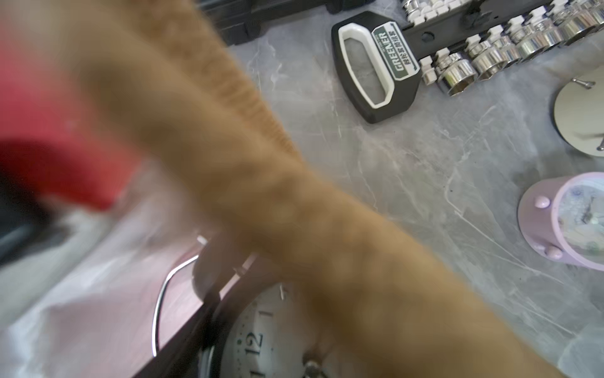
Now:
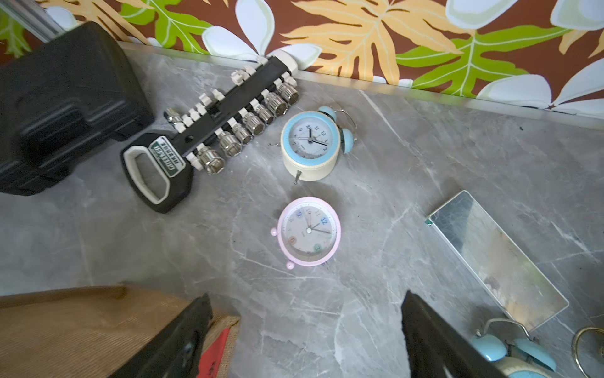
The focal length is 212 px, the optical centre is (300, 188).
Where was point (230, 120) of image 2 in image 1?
[495, 28]
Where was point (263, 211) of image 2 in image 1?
[499, 168]
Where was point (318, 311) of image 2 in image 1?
[546, 319]
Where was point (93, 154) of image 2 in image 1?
[291, 20]
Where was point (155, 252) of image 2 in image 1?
[348, 165]
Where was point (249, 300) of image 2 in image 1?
[455, 266]
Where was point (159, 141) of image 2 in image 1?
[386, 27]
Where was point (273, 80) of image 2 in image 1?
out of view
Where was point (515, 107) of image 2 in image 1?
out of view
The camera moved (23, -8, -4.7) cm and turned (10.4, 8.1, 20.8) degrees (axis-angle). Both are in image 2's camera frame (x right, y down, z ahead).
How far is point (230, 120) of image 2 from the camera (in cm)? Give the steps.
Match in image 1: (495, 28)
Lens distortion: small, but non-square pixels can throw off triangulation
Depth ~ 34.3 cm
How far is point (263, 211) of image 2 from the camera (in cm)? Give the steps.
Match in image 1: (499, 168)
Lens distortion: small
Without the rotation = (499, 168) rotated by (-10.4, -8.1, -20.8) degrees = (435, 150)
Parallax in x = 435 - 263 = 172 px
Pixels from centre = 435 - 300 = 135 px
Depth = (focal length * move right - pixels from centre * move ahead) / parallax = (212 * 23 - 135 * (-4.7)) / 172 = (4876 - (-634.5)) / 172 = 5510.5 / 172 = 32.0 cm
